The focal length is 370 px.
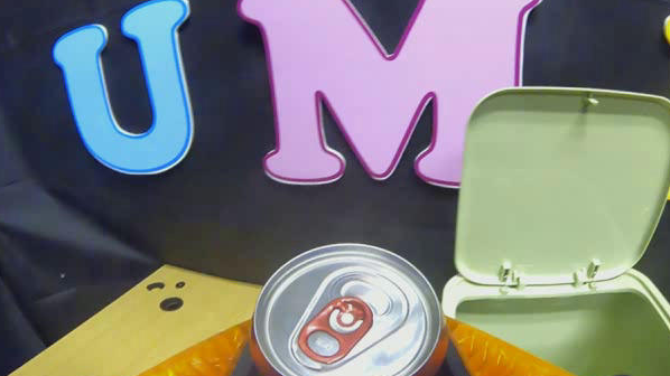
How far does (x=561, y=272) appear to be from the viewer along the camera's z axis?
0.273m

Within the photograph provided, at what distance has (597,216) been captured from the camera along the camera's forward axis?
24.4 cm

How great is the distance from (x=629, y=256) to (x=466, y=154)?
0.667 feet

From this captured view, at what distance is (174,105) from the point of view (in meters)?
0.477

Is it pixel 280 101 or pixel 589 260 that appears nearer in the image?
pixel 589 260

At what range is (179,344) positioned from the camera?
1.912ft

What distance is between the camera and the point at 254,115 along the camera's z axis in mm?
464

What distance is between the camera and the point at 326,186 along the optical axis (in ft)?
1.626

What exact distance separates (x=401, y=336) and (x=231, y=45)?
1.434 ft

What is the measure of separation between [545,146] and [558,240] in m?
0.098

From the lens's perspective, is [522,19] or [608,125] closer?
[608,125]

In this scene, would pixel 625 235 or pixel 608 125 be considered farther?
pixel 625 235

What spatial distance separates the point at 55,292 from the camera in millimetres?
758

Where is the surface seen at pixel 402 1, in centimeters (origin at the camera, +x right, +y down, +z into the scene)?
(7.3, -22.8, 33.8)

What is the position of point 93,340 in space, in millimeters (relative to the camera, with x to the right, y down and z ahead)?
(-504, 368, 563)

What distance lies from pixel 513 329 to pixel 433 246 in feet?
0.665

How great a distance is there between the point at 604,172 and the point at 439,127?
211mm

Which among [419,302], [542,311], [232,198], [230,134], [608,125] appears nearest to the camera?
[419,302]

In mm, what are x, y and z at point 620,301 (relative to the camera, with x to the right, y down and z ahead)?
(280, 133, 257)

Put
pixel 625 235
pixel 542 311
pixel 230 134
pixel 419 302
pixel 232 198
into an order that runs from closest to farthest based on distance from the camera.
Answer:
pixel 419 302
pixel 625 235
pixel 542 311
pixel 230 134
pixel 232 198

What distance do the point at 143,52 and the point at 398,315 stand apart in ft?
1.712

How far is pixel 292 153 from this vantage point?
1.570 feet

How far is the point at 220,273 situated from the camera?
74.8cm
